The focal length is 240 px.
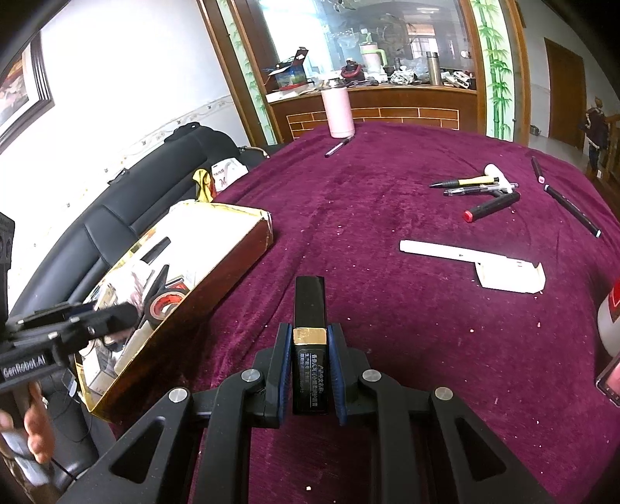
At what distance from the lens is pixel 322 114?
3.658ft

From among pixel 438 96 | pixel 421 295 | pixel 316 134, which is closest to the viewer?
pixel 421 295

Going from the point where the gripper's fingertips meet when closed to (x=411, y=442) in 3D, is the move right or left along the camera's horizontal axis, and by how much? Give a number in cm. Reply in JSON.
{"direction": "right", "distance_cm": 2.7}

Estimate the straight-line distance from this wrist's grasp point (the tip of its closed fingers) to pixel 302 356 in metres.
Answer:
0.027

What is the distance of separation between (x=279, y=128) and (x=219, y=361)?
152.4 centimetres

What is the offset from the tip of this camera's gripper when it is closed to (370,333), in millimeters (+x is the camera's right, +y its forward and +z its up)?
(53, 64, -20)

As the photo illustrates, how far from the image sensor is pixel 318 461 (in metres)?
0.129

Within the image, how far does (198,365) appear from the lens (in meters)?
0.206

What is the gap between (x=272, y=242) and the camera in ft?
0.997

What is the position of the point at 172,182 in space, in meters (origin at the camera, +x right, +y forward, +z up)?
(-0.719, 1.066, 0.458)

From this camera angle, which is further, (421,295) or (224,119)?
(224,119)

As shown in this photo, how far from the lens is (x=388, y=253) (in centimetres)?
25.1

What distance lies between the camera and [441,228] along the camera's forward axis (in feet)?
0.840

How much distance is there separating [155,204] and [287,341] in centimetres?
123.0

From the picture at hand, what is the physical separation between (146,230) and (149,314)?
0.990 meters

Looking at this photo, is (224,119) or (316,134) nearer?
(316,134)

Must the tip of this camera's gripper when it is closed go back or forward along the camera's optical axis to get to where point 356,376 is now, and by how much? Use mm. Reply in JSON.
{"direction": "back", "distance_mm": 50}

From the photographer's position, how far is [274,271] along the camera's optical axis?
27.6cm

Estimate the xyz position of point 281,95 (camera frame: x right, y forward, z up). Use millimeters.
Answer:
(-148, 1128, 1017)

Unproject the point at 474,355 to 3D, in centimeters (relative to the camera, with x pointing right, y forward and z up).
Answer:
(13.8, 15.0, -7.2)

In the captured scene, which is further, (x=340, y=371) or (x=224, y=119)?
(x=224, y=119)

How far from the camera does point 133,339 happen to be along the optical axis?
20.4cm

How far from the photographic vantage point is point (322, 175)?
0.419m

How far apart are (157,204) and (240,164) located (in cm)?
50.3

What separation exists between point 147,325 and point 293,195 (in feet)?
0.976

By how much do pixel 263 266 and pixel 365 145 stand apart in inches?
15.49

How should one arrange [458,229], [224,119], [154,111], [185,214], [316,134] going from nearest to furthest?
[458,229] → [185,214] → [316,134] → [154,111] → [224,119]
